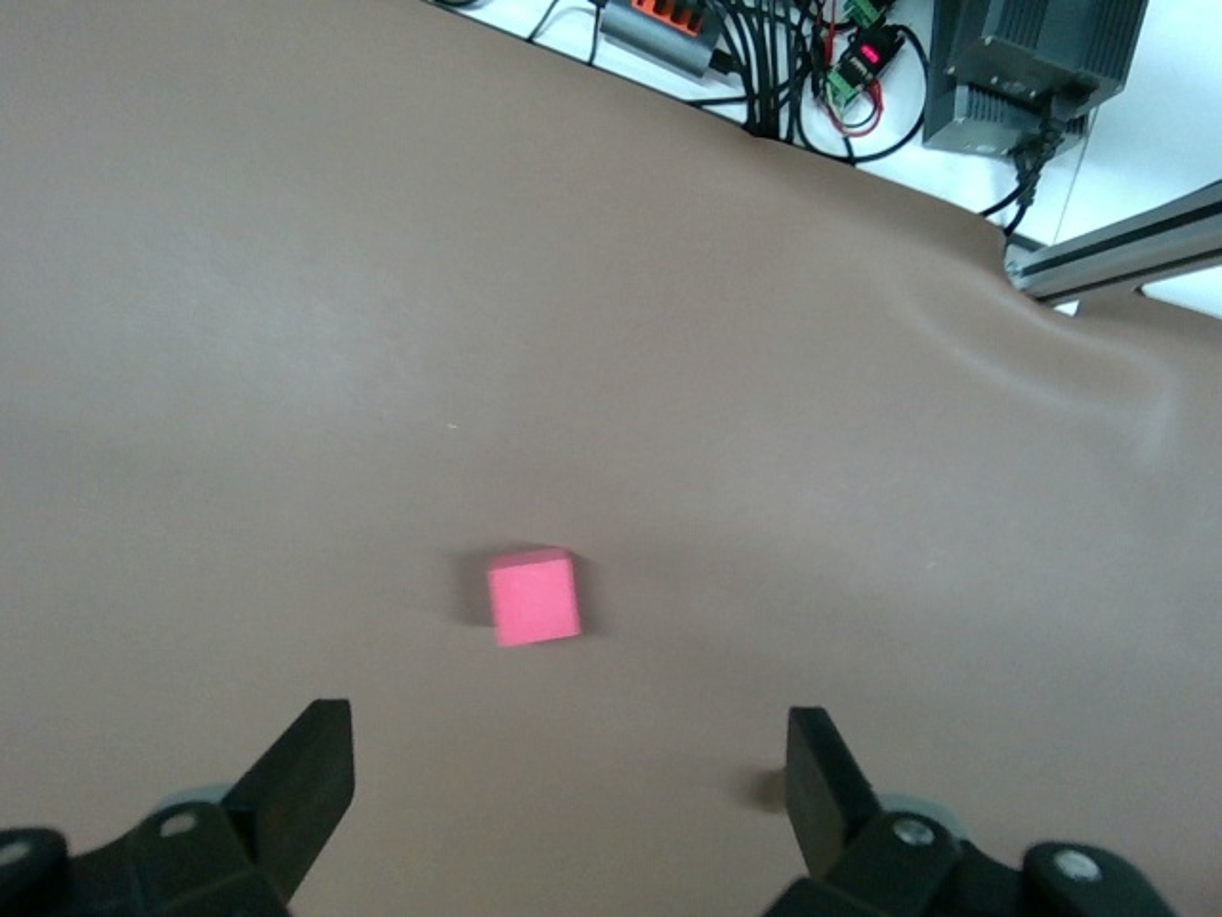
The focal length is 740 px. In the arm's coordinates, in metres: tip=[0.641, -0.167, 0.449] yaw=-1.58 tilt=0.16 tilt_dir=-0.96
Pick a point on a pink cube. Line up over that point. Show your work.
Pink cube: pixel (531, 587)
Going straight down, the gripper lands at: (536, 544)
Offset right in the picture ≈ -0.005 m
Offset up in the picture ≈ -0.026 m
Picture right, in the arm's axes = (cos(yaw), sin(yaw)) = (cos(-1.58), sin(-1.58)) = (-0.009, -1.000)
Picture up, in the arm's axes = (-sin(yaw), cos(yaw)) = (1.000, -0.009)
Move = offset right × picture right + offset up × picture up = -0.005 × (-0.009, -1.000) + (-0.026) × (1.000, -0.009) = (-0.026, 0.005) m
Goal = tip + move = (0.641, -0.167) + (-0.026, 0.005) = (0.615, -0.162) m
Distance to move = √((-0.026)² + 0.005²) = 0.026 m
Lined up before moving (within 0.02 m)? 0.026 ≥ 0.02, so no
